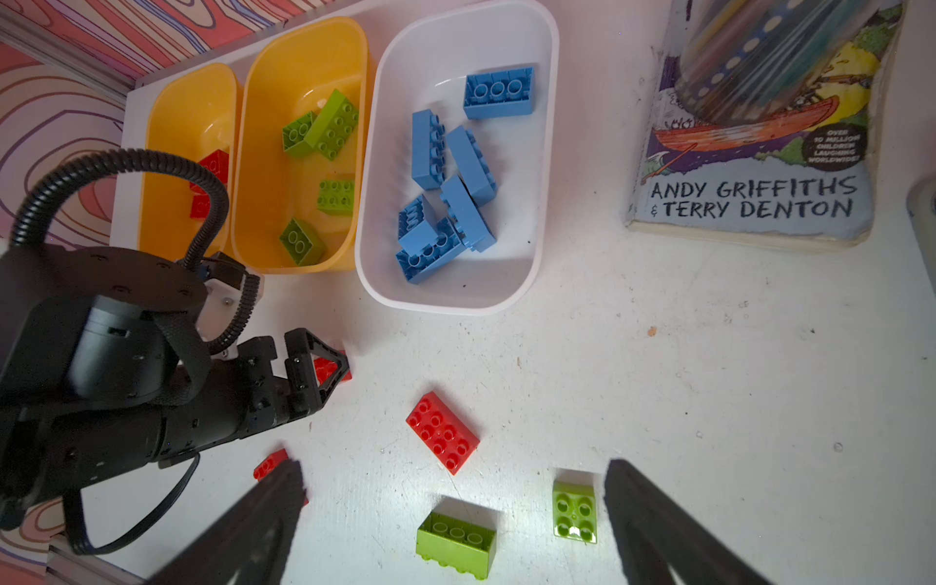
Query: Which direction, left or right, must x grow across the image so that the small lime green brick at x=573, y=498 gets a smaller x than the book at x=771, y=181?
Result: right
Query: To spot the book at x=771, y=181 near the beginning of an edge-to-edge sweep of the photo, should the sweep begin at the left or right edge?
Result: right
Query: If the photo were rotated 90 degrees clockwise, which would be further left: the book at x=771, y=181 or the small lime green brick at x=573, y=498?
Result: the small lime green brick
